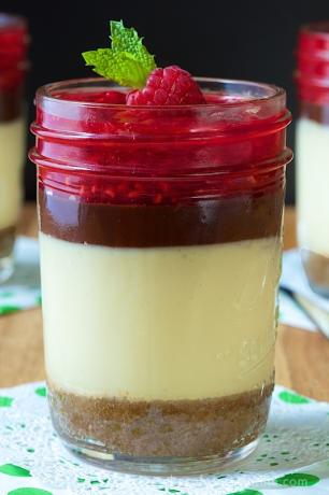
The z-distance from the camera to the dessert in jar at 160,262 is 44.7 centimetres.
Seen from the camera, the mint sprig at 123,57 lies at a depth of 46.7 centimetres.
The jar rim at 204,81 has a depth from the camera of 49.4 centimetres.
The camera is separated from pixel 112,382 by 46.1 centimetres.
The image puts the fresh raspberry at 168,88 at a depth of 44.8 centimetres.
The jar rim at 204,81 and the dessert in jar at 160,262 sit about 7.2 centimetres from each other.
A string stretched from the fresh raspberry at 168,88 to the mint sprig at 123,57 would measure 2.5 centimetres.
